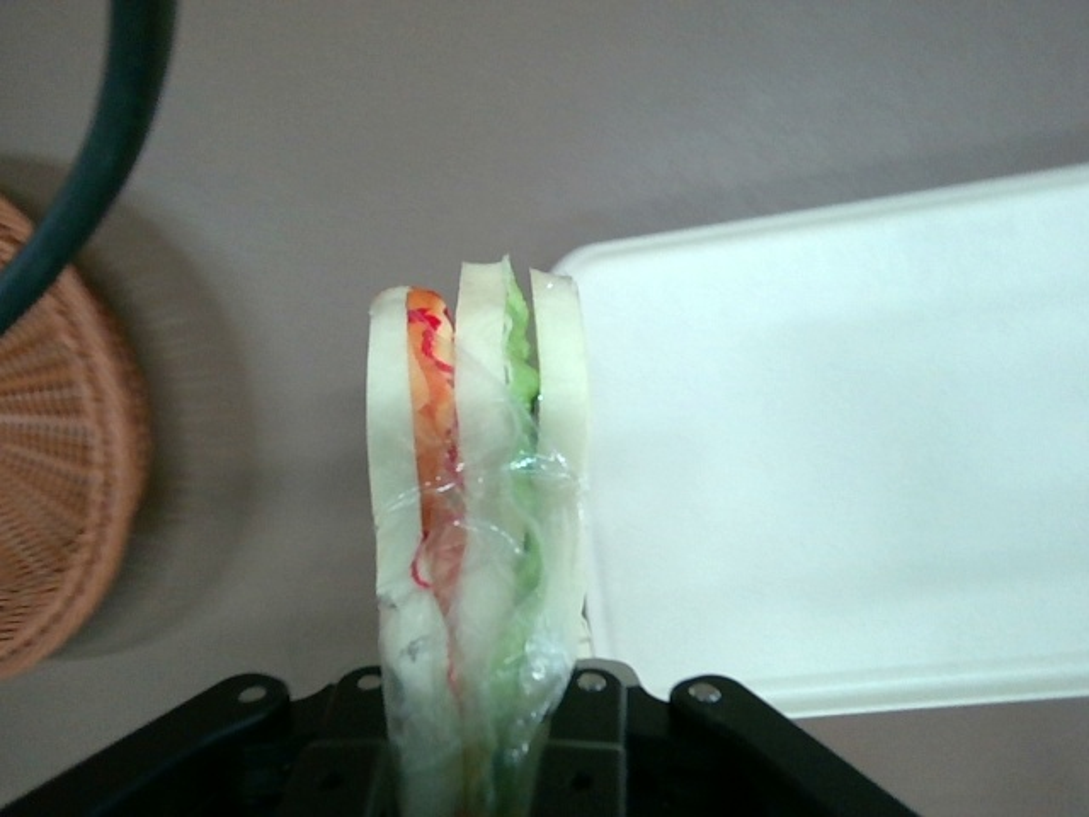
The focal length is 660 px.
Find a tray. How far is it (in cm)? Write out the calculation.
Position in the image: (851, 462)
Endpoints: (821, 210), (858, 713)
Span in pixels = √((858 − 821)² + (713 − 210)²) = 504 px
Real span ≈ 27.1 cm
Depth = focal length × real span ÷ span in pixels = 660 × 27.1 ÷ 504 = 35.5 cm
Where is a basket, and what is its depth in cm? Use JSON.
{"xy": [53, 494], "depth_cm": 37.1}
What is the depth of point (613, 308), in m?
0.34
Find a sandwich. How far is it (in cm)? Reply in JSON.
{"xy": [480, 511], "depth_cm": 14.0}
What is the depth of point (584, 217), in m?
0.33
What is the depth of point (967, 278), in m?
0.32
